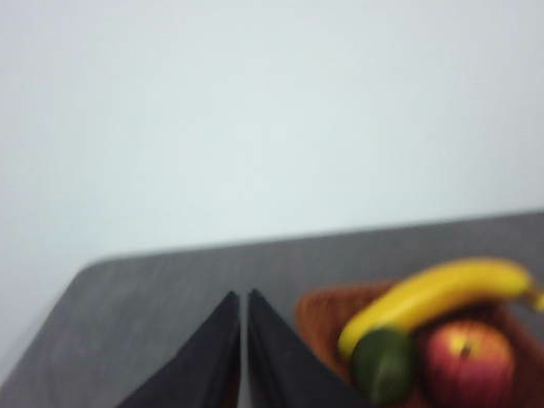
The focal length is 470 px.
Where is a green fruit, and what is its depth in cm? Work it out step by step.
Pixel: (383, 356)
Edge pixels: (383, 328), (383, 405)
Size in pixels = 405 - 328 = 77 px
Actual size ≈ 6.4 cm
Distance = focal length * actual size / size in pixels = 470 * 6.4 / 77 = 39.1 cm
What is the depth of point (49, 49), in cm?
67.3
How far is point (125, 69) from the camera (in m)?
0.687
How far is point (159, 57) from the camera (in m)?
0.686
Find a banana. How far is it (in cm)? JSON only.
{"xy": [452, 284], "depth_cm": 45.1}
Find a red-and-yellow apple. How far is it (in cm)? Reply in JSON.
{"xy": [468, 366], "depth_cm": 36.5}
